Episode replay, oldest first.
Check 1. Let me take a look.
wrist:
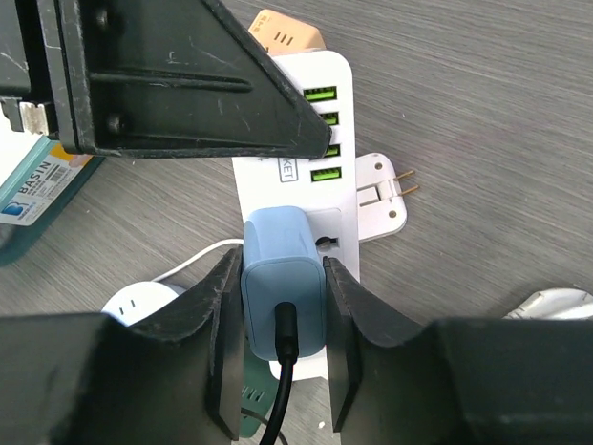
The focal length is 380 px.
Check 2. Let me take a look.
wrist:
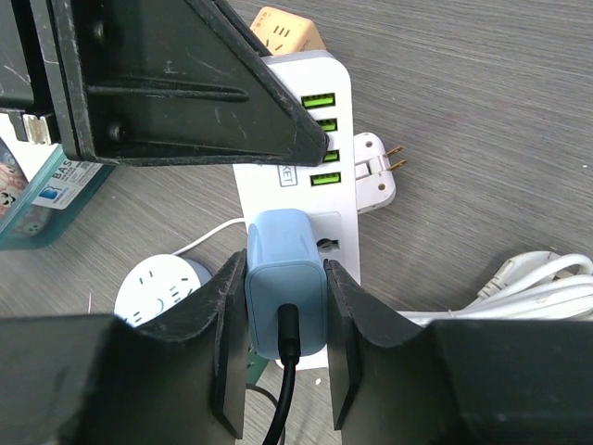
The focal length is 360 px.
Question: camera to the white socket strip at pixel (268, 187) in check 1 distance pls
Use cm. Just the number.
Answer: 14.8

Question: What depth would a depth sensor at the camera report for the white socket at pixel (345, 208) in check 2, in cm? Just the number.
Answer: 15.4

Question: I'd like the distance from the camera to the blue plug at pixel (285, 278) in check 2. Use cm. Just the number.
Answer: 12.1

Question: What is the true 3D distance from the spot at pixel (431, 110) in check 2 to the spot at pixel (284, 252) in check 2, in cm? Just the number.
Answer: 24.4

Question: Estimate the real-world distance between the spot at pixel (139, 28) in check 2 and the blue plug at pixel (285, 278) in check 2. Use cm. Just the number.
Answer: 9.0

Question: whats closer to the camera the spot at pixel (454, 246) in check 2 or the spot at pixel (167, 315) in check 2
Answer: spot at pixel (167, 315) in check 2

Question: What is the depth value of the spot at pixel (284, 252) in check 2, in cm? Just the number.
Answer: 12.4

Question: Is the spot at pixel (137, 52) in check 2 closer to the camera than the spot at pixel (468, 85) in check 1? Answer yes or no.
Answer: Yes

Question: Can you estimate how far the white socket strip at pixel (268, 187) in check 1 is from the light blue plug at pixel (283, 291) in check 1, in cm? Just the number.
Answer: 4.5

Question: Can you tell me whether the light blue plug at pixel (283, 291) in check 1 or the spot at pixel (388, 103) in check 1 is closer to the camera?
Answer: light blue plug at pixel (283, 291) in check 1

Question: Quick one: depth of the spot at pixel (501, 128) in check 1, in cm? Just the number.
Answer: 28.2

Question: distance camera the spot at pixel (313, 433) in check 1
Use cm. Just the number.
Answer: 8.1

